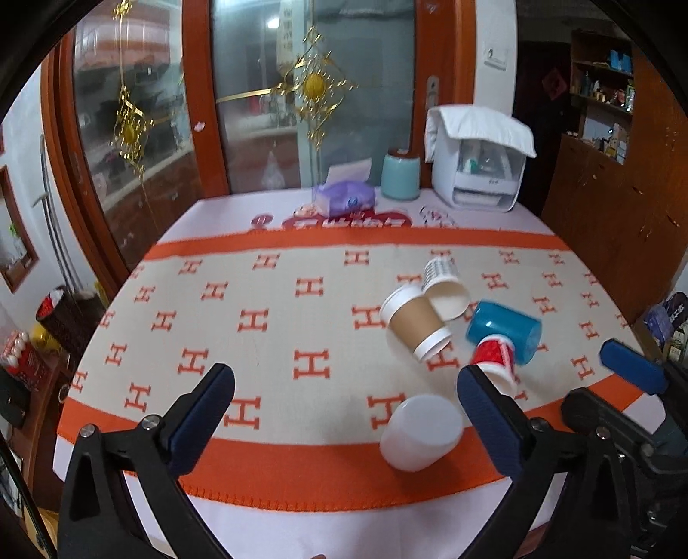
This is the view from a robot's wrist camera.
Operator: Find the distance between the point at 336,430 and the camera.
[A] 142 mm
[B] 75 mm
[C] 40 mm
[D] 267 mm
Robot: D
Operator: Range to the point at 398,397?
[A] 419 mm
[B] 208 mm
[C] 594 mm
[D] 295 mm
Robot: D
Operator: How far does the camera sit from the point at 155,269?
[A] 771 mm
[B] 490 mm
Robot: B
